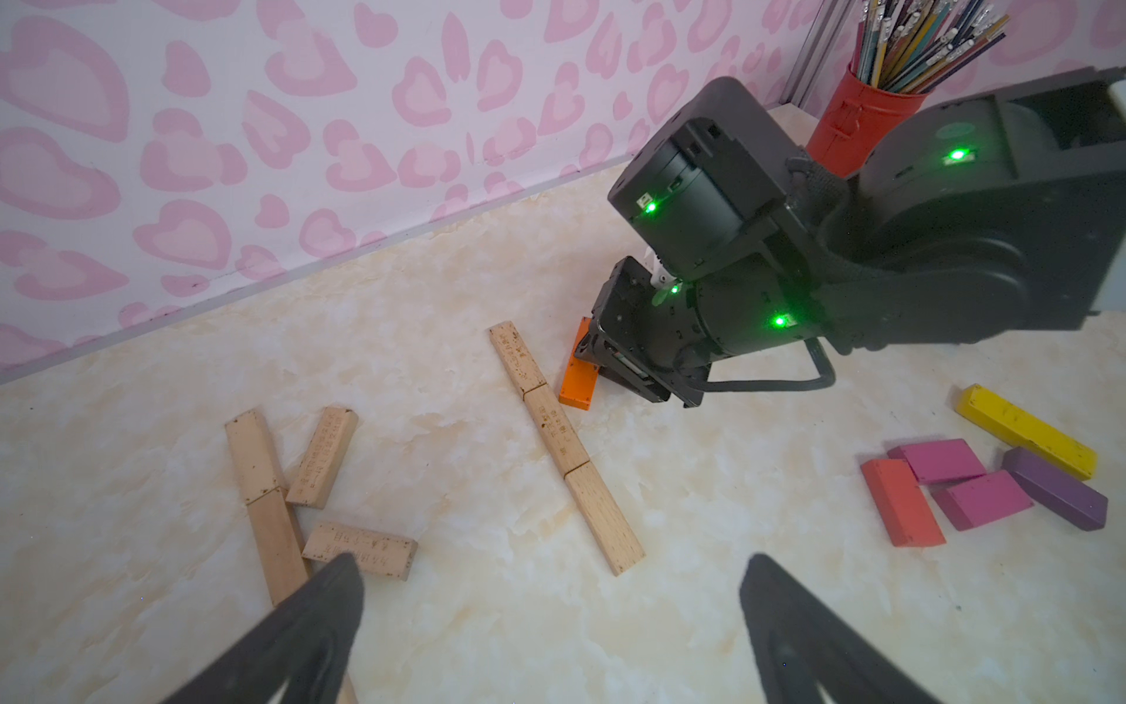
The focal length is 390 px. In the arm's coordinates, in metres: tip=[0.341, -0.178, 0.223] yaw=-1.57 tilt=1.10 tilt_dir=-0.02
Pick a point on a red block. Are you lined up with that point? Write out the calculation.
Red block: pixel (901, 502)
Where the gripper would land, going straight down: (544, 626)
Gap right in the picture ≈ 0.276 m
Gap up in the picture ≈ 0.072 m
Picture right, in the arm's axes = (cos(yaw), sin(yaw)) = (cos(-1.57), sin(-1.57)) = (0.001, -1.000)
Picture up, in the arm's axes = (-sin(yaw), cos(yaw)) = (1.000, 0.001)
Move = gap right × picture right + gap up × picture up = 0.276 × (0.001, -1.000) + 0.072 × (1.000, 0.001) = (0.072, -0.276) m
New position = tip + move = (0.341, -0.178) + (0.072, -0.276) = (0.413, -0.454) m
Distance to move = √(0.072² + (-0.276)²) = 0.285 m
Lined up (within 0.02 m)? 0.285 ≥ 0.02, so no
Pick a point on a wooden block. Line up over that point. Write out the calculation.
Wooden block: pixel (330, 441)
Where the gripper would land, going straight down: (544, 626)
Gap right in the picture ≈ -0.176 m
Gap up in the picture ≈ 0.119 m
Picture right, in the arm's axes = (cos(yaw), sin(yaw)) = (cos(-1.57), sin(-1.57)) = (0.001, -1.000)
Picture up, in the arm's axes = (-sin(yaw), cos(yaw)) = (1.000, 0.001)
Move = gap right × picture right + gap up × picture up = -0.176 × (0.001, -1.000) + 0.119 × (1.000, 0.001) = (0.119, 0.176) m
New position = tip + move = (0.341, -0.178) + (0.119, 0.176) = (0.460, -0.002) m
Distance to move = √(0.119² + 0.176²) = 0.212 m
Already lined up (within 0.02 m)? 0.212 ≥ 0.02, so no
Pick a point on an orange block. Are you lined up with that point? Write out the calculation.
Orange block: pixel (580, 377)
Where the gripper would land, going straight down: (544, 626)
Gap right in the picture ≈ 0.032 m
Gap up in the picture ≈ 0.178 m
Picture right, in the arm's axes = (cos(yaw), sin(yaw)) = (cos(-1.57), sin(-1.57)) = (0.001, -1.000)
Picture up, in the arm's axes = (-sin(yaw), cos(yaw)) = (1.000, 0.001)
Move = gap right × picture right + gap up × picture up = 0.032 × (0.001, -1.000) + 0.178 × (1.000, 0.001) = (0.178, -0.032) m
New position = tip + move = (0.341, -0.178) + (0.178, -0.032) = (0.519, -0.210) m
Distance to move = √(0.178² + (-0.032)²) = 0.181 m
Lined up (within 0.02 m)? 0.181 ≥ 0.02, so no
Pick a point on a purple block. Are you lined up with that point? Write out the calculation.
Purple block: pixel (944, 460)
Where the gripper would land, going straight down: (544, 626)
Gap right in the picture ≈ 0.328 m
Gap up in the picture ≈ 0.103 m
Picture right, in the arm's axes = (cos(yaw), sin(yaw)) = (cos(-1.57), sin(-1.57)) = (0.001, -1.000)
Picture up, in the arm's axes = (-sin(yaw), cos(yaw)) = (1.000, 0.001)
Move = gap right × picture right + gap up × picture up = 0.328 × (0.001, -1.000) + 0.103 × (1.000, 0.001) = (0.103, -0.328) m
New position = tip + move = (0.341, -0.178) + (0.103, -0.328) = (0.444, -0.506) m
Distance to move = √(0.103² + (-0.328)²) = 0.344 m
Lined up (within 0.02 m)? 0.344 ≥ 0.02, so no
